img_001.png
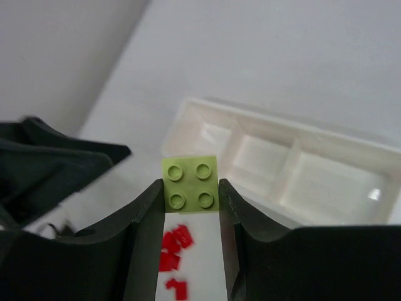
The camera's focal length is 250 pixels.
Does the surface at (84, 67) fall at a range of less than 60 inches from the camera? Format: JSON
{"answer": true}
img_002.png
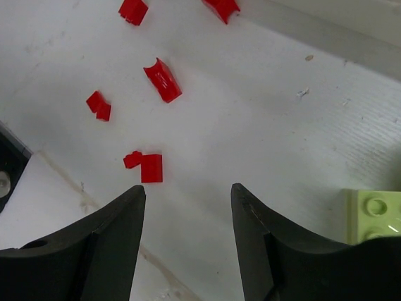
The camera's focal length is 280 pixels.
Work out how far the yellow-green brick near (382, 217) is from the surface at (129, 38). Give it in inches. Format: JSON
{"answer_in": 9.7}
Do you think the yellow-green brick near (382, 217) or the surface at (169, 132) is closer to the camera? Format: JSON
{"answer": "yellow-green brick near (382, 217)"}
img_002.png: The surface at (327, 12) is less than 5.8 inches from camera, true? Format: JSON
{"answer": false}
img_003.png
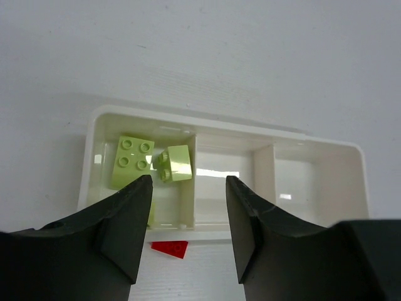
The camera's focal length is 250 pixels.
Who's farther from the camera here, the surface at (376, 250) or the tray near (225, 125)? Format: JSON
{"answer": "tray near (225, 125)"}
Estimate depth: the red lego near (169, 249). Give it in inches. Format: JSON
{"answer_in": 8.9}
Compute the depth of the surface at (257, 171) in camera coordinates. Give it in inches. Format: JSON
{"answer_in": 10.9}
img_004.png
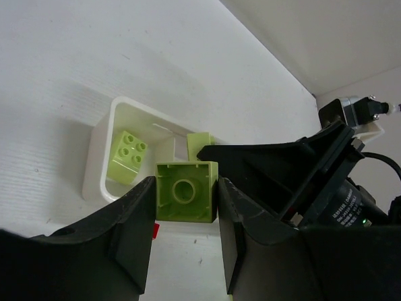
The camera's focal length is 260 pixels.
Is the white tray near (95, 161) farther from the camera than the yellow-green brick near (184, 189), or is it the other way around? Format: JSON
{"answer": "white tray"}
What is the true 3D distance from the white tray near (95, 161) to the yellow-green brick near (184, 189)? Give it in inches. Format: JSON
{"answer_in": 4.7}
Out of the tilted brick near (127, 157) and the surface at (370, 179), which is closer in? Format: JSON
{"answer": "tilted brick near (127, 157)"}
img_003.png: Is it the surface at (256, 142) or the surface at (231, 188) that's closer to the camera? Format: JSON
{"answer": "surface at (231, 188)"}
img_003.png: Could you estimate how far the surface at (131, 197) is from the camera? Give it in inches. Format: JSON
{"answer_in": 4.1}
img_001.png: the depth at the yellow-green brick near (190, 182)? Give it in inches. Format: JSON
{"answer_in": 5.6}
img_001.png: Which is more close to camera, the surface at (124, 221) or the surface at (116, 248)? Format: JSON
{"answer": "surface at (116, 248)"}
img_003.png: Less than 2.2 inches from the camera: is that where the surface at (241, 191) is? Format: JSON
{"answer": false}
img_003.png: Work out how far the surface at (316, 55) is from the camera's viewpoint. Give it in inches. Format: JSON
{"answer_in": 14.5}
